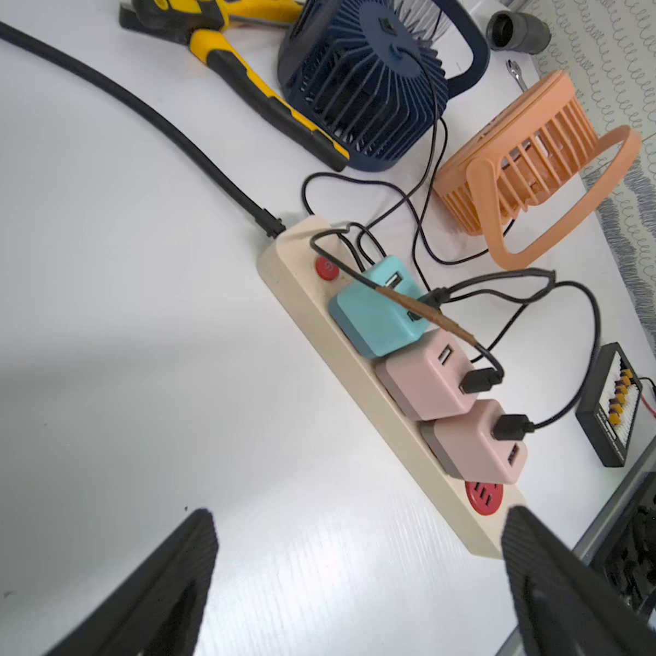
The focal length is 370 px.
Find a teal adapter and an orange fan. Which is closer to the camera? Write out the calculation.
Teal adapter: pixel (380, 326), depth ~ 19.2 cm
Orange fan: pixel (540, 142), depth ~ 28.1 cm
Comparison: 19.2 < 28.1
Answer: teal adapter
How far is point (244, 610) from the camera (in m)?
0.174
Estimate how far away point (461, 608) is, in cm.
24.3
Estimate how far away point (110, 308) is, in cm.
17.9
